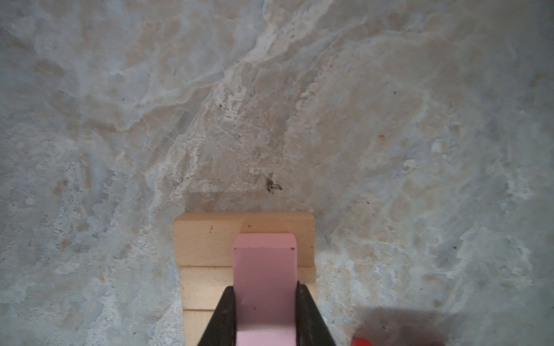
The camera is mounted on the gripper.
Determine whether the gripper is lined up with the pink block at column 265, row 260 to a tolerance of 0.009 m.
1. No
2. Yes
1.
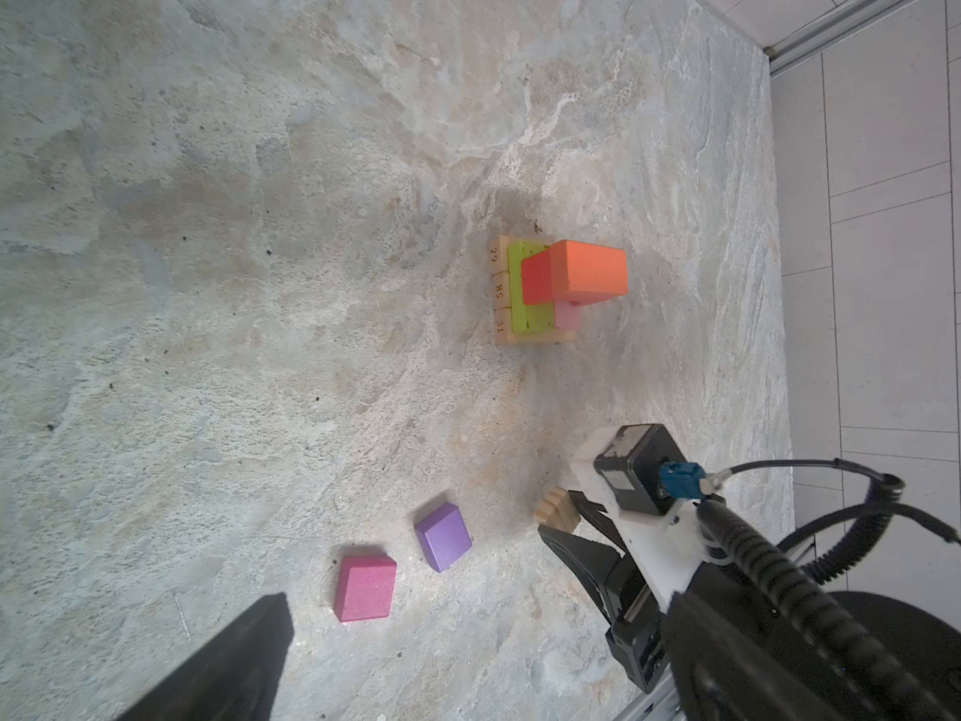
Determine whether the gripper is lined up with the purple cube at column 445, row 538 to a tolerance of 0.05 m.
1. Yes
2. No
2.
